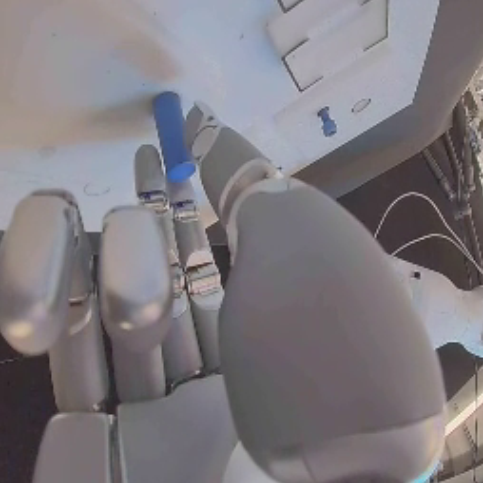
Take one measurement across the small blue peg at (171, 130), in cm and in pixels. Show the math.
True size ≈ 4.6 cm
Edge pixels: (163, 92), (182, 183)
Size in the image = √((182 - 163)² + (183 - 92)²) = 93 px
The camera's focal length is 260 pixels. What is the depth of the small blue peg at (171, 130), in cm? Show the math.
Depth = focal length × true size / size in the image = 260 × 4.6 / 93 = 12.9 cm
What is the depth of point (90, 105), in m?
0.125
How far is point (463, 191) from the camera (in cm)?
58.8
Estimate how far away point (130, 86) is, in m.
0.128
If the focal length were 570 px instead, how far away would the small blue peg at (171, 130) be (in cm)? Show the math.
Depth = focal length × true size / size in the image = 570 × 4.6 / 93 = 28.2 cm
